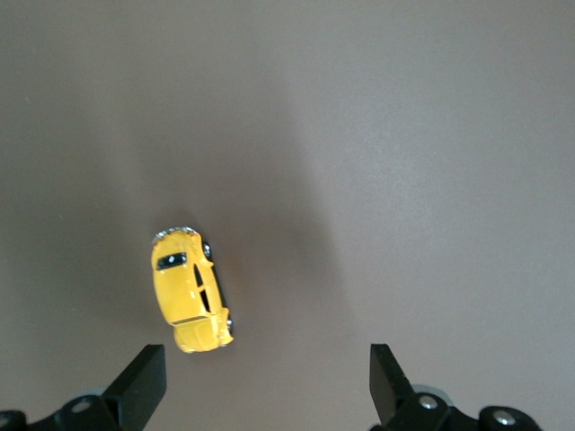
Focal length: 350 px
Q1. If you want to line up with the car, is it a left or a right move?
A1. left

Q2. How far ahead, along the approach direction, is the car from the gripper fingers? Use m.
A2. 0.109 m

